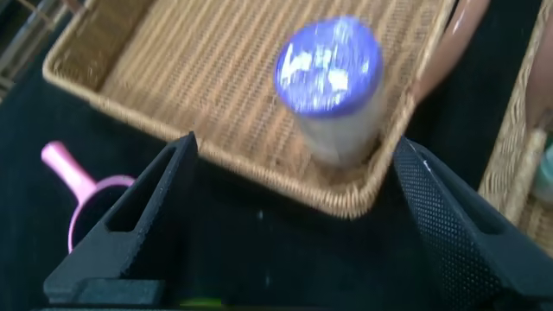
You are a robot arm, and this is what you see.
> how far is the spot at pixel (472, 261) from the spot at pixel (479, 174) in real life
7.6 in
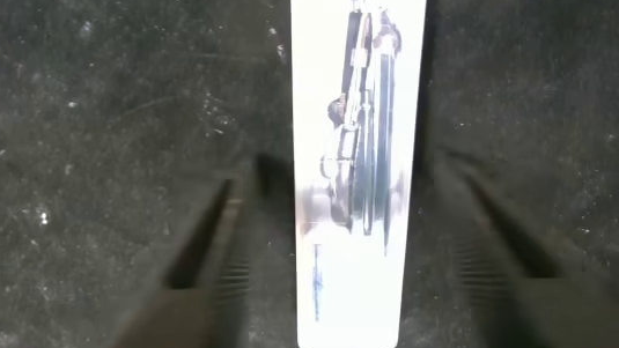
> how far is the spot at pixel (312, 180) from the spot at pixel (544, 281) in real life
2.5 in
